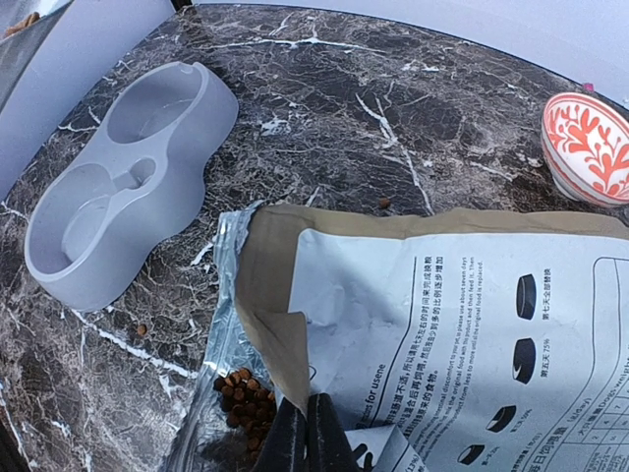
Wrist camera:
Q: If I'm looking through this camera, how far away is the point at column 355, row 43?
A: Depth: 376 millimetres.
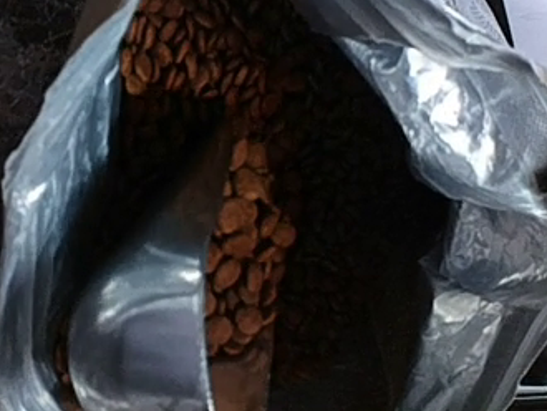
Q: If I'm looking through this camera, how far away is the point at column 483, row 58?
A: Depth: 96 millimetres.
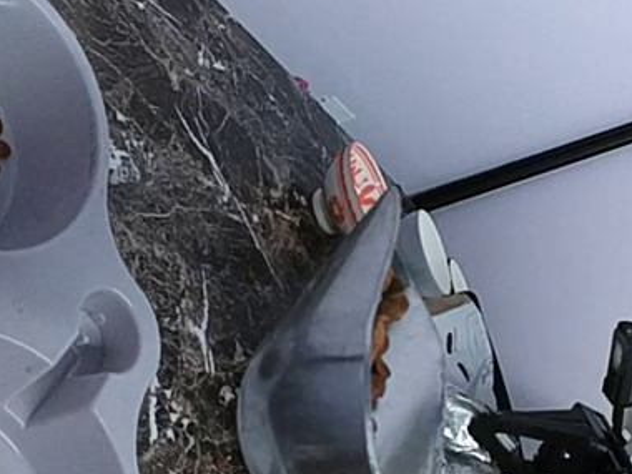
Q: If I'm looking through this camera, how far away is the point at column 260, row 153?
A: Depth: 508 millimetres.
